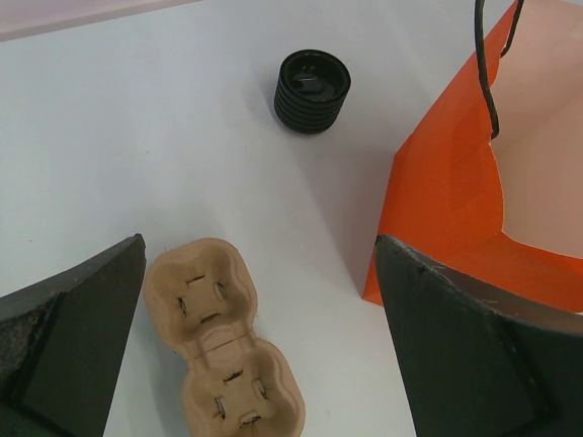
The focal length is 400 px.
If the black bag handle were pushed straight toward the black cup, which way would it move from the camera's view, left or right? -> left
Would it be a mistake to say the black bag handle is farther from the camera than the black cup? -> yes
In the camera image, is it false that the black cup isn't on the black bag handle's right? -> no
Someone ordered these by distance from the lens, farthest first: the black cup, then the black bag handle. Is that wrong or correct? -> correct
